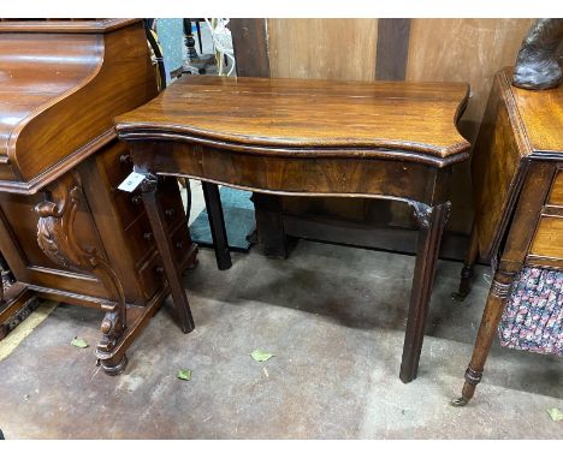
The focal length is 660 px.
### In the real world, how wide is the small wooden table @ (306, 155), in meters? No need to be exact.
0.9

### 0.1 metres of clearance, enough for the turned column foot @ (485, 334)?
yes

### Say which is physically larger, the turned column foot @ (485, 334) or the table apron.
table apron

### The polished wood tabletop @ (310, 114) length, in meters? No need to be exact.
0.9

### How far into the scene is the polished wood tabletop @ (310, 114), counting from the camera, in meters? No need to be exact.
1.7

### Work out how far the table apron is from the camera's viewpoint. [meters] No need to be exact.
1.7

